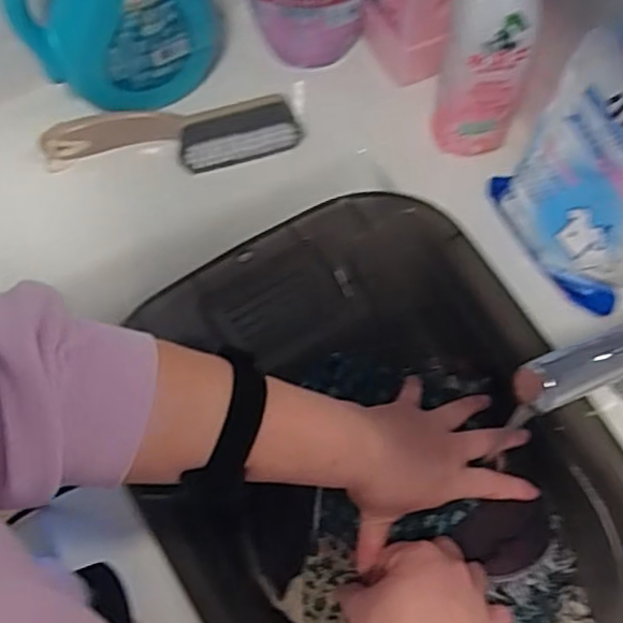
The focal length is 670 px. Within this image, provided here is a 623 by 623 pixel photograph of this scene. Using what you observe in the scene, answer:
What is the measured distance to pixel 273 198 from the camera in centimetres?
59.7

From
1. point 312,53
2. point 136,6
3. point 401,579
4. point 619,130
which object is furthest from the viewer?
point 312,53

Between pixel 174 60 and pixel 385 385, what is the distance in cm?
33.2

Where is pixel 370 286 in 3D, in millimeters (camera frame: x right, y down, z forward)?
(52, -19, 570)

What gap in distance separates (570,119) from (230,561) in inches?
16.40

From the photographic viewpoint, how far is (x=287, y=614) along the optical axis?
49.8 centimetres

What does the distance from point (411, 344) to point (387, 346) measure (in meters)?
0.021

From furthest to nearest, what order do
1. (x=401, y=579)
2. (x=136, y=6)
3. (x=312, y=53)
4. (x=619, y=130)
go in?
1. (x=312, y=53)
2. (x=136, y=6)
3. (x=619, y=130)
4. (x=401, y=579)

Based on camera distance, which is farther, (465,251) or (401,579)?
(465,251)

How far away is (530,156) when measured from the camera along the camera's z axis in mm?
536

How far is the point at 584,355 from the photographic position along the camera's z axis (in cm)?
36.7

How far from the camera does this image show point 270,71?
668mm

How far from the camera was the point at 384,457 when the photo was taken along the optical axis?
0.408 meters

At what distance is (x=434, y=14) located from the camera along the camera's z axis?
60.2cm

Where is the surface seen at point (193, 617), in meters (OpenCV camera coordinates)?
(-0.081, 0.215, 0.457)

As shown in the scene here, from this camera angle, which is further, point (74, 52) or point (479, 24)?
point (74, 52)

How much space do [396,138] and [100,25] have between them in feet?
0.855

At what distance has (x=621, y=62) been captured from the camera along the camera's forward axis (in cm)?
45.6

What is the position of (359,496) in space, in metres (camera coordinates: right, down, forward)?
(0.032, 0.122, 0.426)

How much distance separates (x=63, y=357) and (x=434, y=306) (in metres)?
0.333

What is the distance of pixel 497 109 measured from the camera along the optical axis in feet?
1.862

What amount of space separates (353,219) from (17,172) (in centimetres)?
31.1
